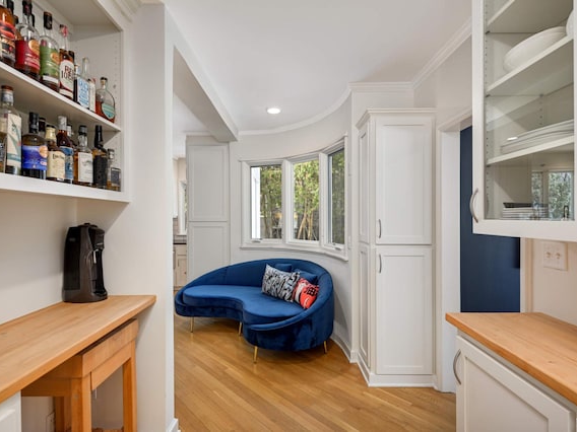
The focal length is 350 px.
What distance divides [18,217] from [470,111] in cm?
242

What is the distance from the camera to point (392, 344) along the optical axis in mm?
2680

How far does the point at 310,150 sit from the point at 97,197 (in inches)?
118

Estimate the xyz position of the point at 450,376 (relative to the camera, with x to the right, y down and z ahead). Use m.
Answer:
(1.18, 1.17, 2.58)

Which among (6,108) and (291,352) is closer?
(6,108)

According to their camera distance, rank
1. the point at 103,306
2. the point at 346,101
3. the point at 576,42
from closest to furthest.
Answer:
the point at 576,42 < the point at 103,306 < the point at 346,101

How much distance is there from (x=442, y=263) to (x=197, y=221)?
11.2ft

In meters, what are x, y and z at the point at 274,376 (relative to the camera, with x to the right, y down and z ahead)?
(-0.11, 1.30, 2.85)

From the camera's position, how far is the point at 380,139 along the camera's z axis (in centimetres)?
266

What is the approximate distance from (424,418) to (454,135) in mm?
1914

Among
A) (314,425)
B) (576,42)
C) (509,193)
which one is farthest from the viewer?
(314,425)

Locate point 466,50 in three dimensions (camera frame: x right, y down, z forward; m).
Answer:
(1.12, -1.05, 2.24)

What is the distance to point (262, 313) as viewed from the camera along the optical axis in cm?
318

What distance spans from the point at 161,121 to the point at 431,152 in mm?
1910

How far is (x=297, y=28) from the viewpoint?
2169mm

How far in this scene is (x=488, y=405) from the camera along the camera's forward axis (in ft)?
4.03

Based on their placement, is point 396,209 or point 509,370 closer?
point 509,370

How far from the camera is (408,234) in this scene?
2.67 metres

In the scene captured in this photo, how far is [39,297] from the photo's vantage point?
1.59 meters

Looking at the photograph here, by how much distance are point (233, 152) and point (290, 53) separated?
2.56 m

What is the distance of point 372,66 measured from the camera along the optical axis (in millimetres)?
2729

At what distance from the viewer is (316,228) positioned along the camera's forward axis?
439cm

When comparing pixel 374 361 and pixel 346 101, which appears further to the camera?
pixel 346 101
